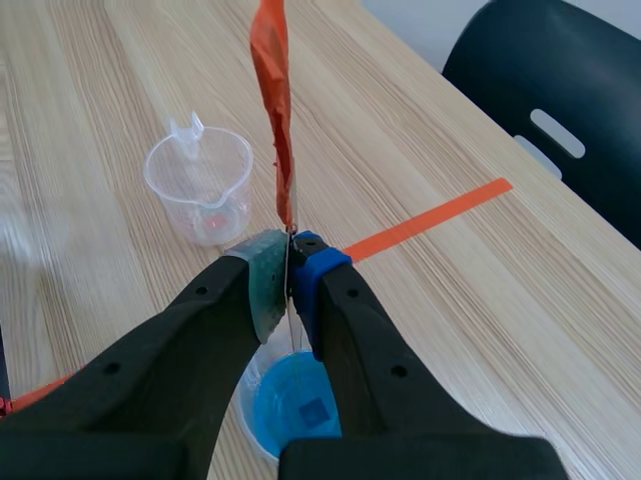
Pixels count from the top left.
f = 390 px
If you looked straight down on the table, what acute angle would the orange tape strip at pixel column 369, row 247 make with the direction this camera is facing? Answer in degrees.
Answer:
57
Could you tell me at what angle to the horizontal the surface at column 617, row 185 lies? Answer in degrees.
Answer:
81
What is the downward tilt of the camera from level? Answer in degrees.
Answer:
58
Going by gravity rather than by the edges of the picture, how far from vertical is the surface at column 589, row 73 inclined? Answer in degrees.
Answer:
32
